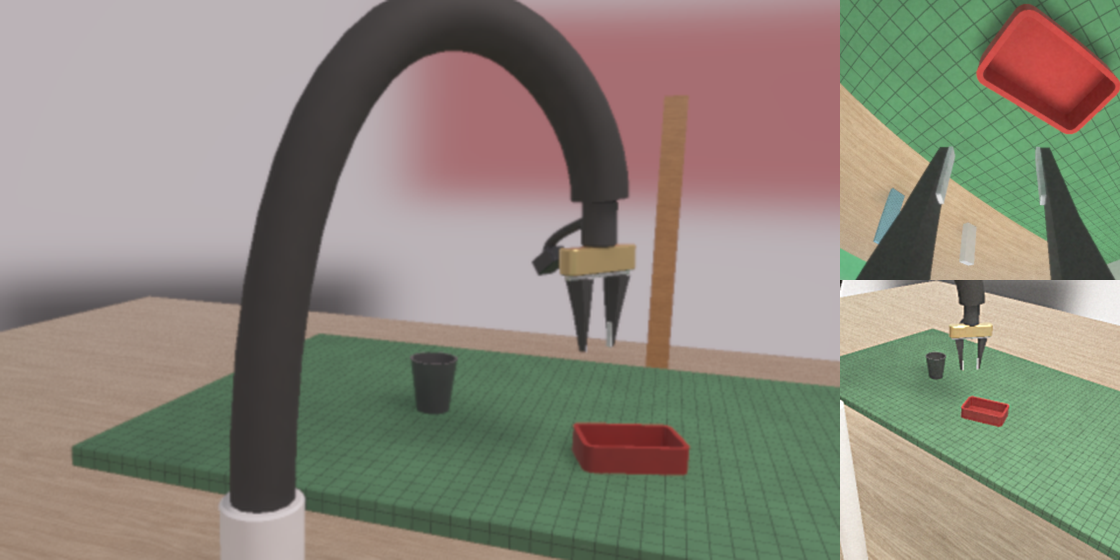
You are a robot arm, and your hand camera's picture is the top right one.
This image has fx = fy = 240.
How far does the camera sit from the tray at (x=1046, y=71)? About 0.247 meters.
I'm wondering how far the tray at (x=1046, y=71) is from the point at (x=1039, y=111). About 0.045 meters.
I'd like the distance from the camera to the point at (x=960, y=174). About 0.380 meters.
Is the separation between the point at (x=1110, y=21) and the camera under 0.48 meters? Yep.
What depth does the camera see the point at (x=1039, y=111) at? About 0.250 meters.
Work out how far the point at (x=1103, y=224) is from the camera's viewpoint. About 0.471 meters.
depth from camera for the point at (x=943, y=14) About 0.220 meters.
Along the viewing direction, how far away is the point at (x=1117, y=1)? About 0.185 meters.
